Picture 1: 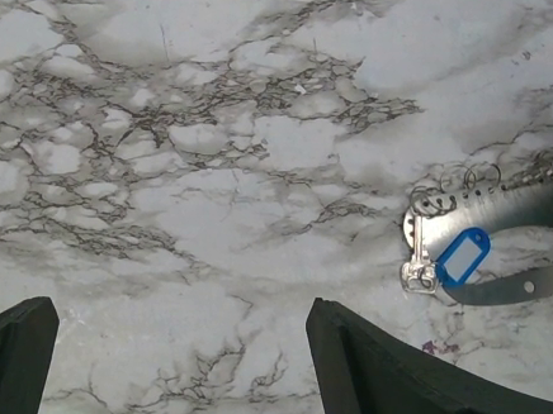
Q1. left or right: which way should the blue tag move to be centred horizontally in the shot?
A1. Left.

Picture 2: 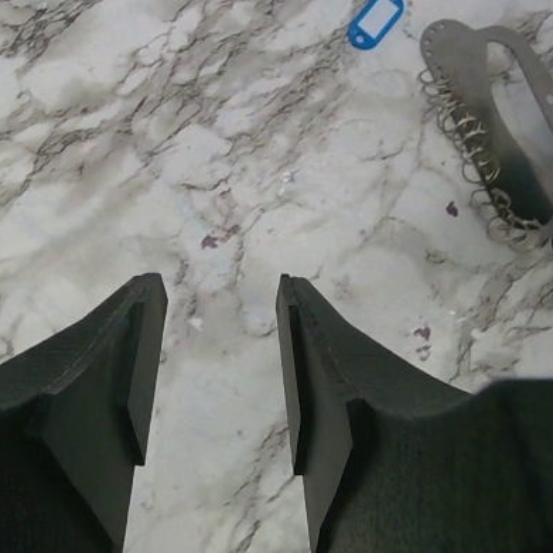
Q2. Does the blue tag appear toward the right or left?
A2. Right.

